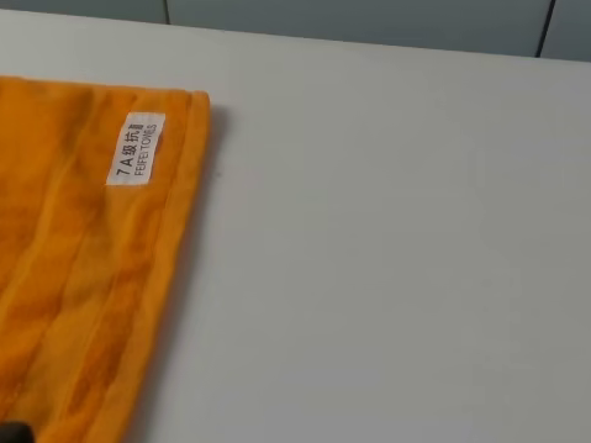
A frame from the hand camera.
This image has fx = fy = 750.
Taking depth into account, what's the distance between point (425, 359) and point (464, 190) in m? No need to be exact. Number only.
0.14
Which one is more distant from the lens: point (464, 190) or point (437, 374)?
point (464, 190)
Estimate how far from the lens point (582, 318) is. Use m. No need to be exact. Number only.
0.45
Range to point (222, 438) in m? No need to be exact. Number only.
0.40
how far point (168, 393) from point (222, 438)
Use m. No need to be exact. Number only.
0.04
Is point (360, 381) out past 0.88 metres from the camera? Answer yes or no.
No.
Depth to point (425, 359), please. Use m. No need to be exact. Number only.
0.43
